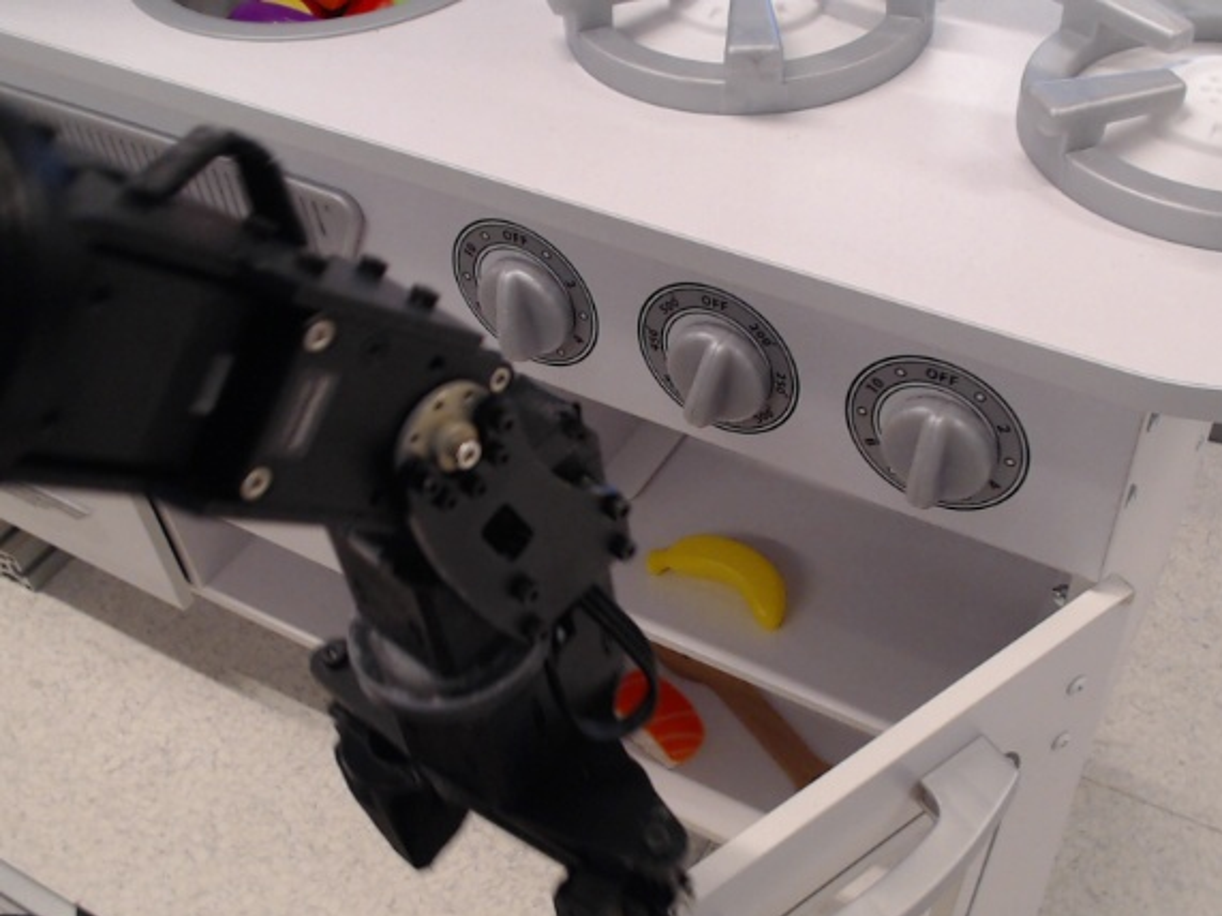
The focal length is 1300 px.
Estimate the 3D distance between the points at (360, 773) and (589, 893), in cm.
6.5
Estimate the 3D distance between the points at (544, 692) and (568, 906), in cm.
5.0
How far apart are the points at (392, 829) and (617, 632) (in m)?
0.09
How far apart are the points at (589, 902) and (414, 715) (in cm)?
6.3
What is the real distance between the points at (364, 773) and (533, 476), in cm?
12.2
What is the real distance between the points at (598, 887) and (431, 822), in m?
0.07
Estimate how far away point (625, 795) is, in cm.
27.7
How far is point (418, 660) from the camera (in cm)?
24.5
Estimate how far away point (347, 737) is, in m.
0.31
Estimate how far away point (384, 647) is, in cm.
25.0
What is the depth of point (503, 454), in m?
0.21
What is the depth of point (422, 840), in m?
0.34
